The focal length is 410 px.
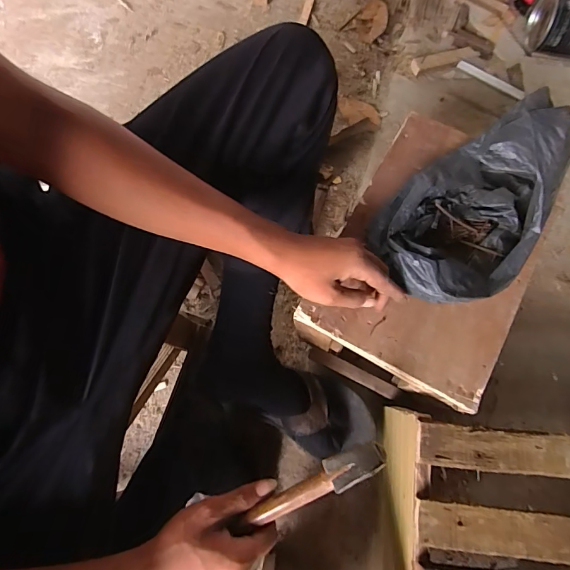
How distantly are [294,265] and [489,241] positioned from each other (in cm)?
24.4

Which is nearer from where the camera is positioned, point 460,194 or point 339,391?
point 460,194

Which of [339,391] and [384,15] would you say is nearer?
[339,391]

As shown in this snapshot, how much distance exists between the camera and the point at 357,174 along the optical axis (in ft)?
2.52

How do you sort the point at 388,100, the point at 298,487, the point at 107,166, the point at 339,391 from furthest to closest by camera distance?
the point at 388,100
the point at 339,391
the point at 298,487
the point at 107,166

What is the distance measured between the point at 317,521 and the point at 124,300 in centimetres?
43.3

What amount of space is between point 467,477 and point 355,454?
39.0 centimetres

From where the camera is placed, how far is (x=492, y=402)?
659mm

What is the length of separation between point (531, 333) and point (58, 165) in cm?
70.1

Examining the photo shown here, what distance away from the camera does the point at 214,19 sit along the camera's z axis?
880 millimetres

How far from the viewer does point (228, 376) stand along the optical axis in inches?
22.64

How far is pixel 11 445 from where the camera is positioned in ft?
1.13

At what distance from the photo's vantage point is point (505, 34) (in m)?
0.82

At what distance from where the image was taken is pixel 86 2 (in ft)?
2.93

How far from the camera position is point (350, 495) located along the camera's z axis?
23.72 inches

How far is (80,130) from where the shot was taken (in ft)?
1.05

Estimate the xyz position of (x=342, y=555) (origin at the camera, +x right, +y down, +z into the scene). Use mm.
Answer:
(81, 376, 584)

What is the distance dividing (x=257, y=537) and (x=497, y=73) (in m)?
0.91

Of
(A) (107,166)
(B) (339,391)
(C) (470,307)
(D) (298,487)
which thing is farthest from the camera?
(B) (339,391)

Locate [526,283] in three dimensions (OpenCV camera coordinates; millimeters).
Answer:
(285, -2, 467)

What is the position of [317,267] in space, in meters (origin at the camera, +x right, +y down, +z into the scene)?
(0.033, -0.017, 0.407)

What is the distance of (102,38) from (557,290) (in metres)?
1.03

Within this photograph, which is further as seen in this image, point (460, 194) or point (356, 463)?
point (460, 194)
